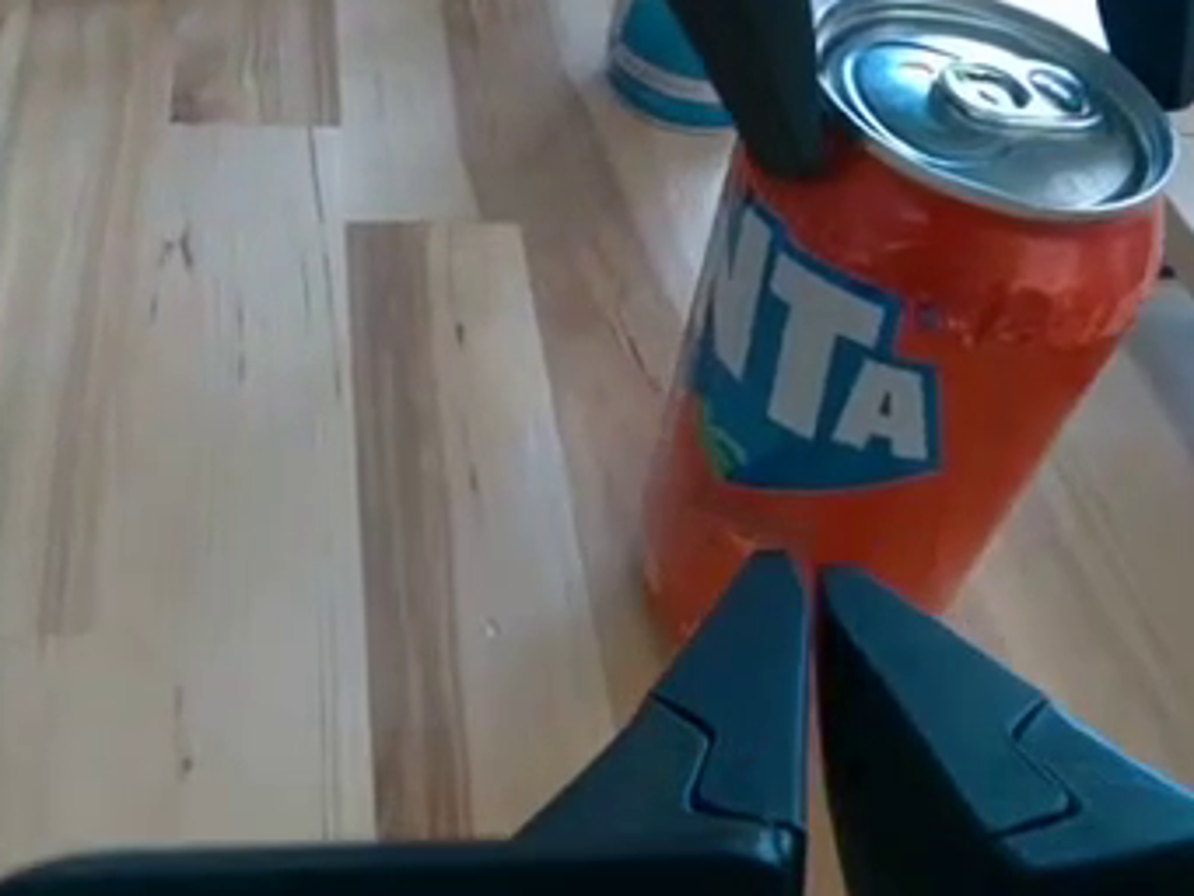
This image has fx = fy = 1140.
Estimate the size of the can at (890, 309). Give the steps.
True size: about 12.2 cm
Endpoints: (690, 630), (1066, 28)
Apparent size = sqrt((1066 - 690)^2 + (630 - 28)^2) = 710 px
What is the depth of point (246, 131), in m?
0.305
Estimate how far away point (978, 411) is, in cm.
15.8
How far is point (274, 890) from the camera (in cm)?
3.4
